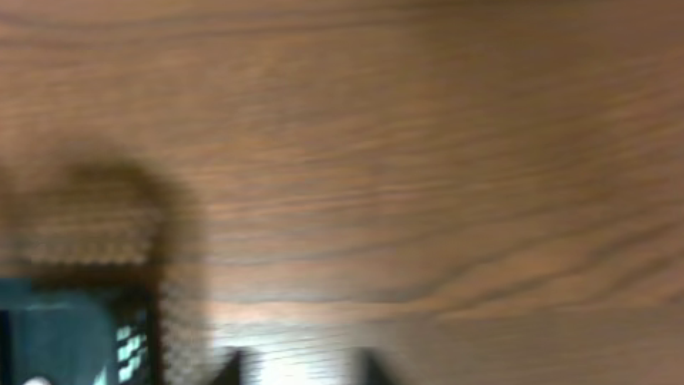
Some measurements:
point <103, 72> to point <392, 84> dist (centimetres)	19.1
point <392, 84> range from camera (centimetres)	29.9
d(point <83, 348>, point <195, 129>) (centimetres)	16.9
